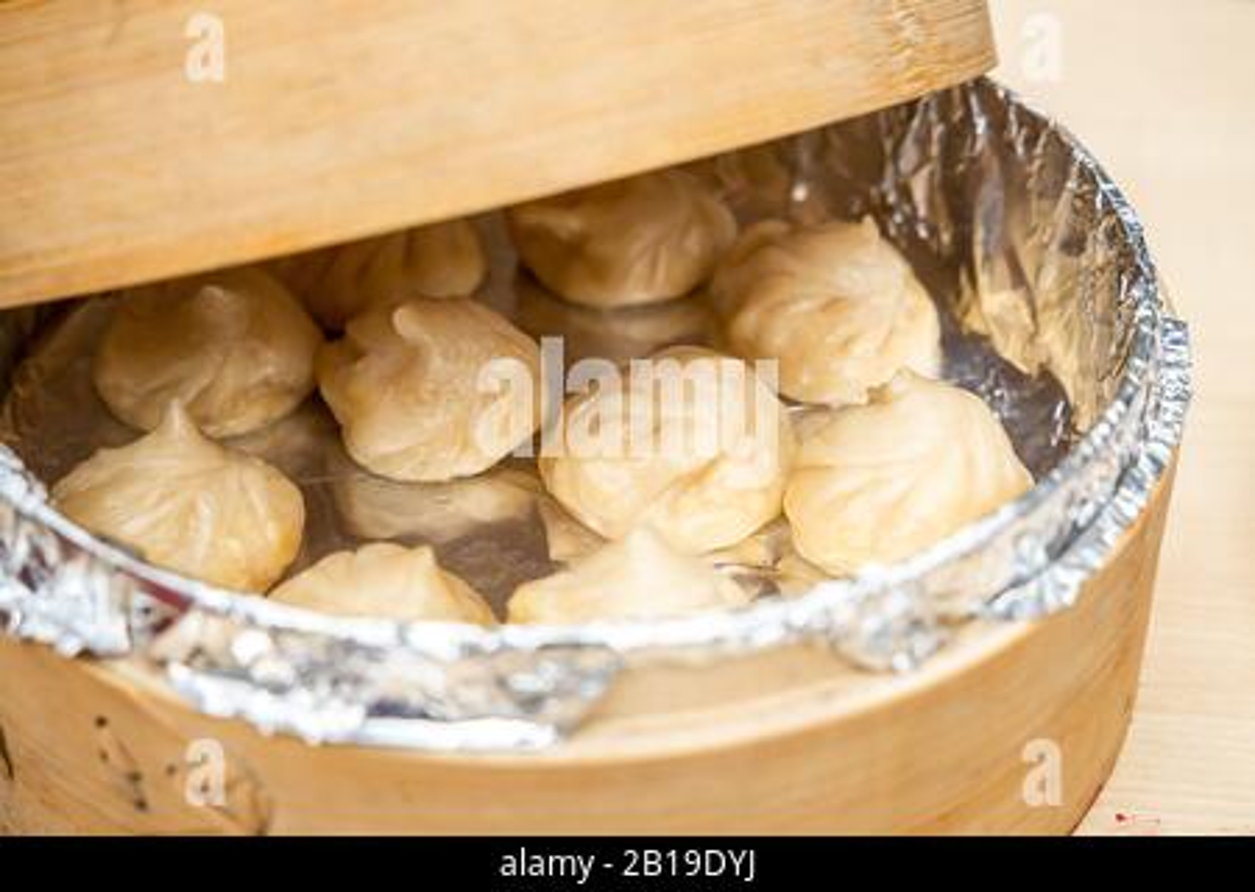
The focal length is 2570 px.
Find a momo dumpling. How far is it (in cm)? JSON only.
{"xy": [191, 505], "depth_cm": 55.9}
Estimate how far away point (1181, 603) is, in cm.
59.1
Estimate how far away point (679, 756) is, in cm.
46.1
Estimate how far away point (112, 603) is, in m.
0.48
